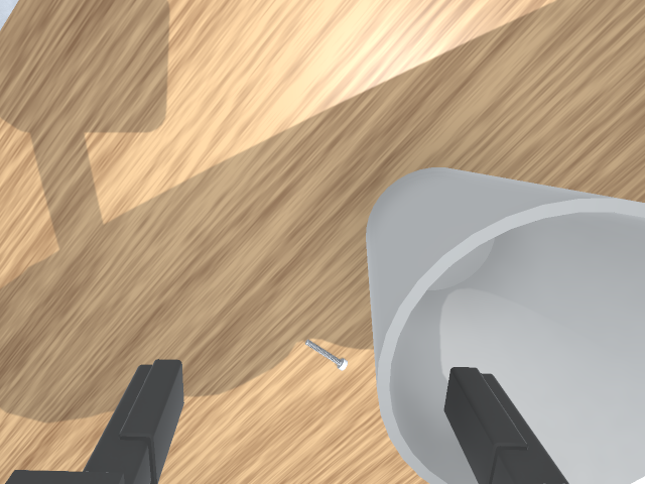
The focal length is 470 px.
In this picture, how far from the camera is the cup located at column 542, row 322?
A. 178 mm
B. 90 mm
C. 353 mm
A
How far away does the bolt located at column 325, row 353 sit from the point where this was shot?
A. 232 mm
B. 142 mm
A
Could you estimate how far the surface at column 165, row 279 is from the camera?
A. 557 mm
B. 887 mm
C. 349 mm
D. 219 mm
D
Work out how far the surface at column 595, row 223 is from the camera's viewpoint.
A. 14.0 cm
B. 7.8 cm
A
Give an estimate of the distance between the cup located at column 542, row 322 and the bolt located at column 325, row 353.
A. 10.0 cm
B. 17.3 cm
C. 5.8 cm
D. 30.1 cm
A
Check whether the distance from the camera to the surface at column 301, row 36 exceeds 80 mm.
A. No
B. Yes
B
